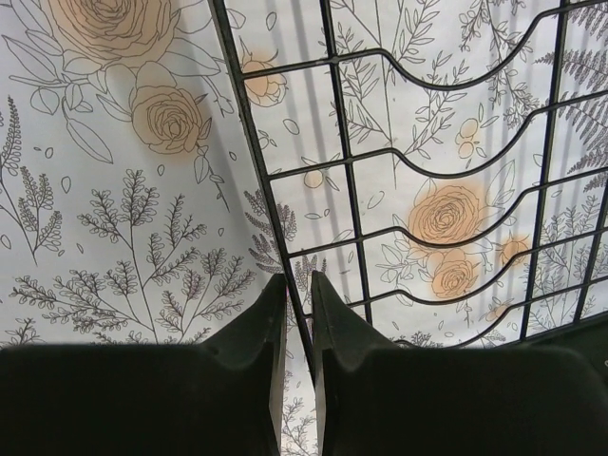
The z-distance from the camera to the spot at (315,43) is 0.143 m.
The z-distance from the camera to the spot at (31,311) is 0.169 m.
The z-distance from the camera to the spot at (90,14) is 0.124 m.
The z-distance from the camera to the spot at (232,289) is 0.187 m.
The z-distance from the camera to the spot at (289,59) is 0.144 m.
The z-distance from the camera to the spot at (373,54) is 0.150 m.
